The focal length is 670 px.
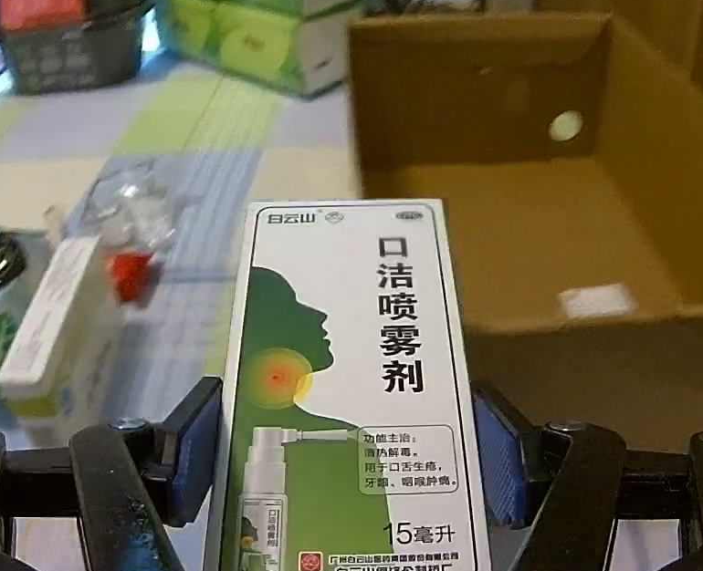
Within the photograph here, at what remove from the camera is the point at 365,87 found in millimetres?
507

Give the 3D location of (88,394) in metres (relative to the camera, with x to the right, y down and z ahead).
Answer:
(-0.141, 0.061, 0.348)

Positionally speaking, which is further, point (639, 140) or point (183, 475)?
point (639, 140)

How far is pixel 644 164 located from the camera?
18.04 inches

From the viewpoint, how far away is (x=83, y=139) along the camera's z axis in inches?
24.82

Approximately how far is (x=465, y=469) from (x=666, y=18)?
2.848ft

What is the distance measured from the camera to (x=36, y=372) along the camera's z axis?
296 mm

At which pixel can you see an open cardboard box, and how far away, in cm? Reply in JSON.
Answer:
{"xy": [603, 184], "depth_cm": 52.5}

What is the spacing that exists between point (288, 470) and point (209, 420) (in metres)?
0.017

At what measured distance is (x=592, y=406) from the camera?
0.814 feet

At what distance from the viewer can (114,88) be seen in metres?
0.719

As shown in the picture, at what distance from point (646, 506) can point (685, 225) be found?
0.370m

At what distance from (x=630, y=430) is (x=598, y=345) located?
5.9 cm

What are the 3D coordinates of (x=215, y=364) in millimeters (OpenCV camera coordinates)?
(-80, 47, 400)

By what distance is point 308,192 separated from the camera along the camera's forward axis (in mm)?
540

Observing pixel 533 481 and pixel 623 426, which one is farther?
pixel 623 426

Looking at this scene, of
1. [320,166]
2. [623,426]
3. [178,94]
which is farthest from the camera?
[178,94]

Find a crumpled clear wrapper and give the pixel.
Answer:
(133, 198)

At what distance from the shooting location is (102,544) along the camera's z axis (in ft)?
0.217
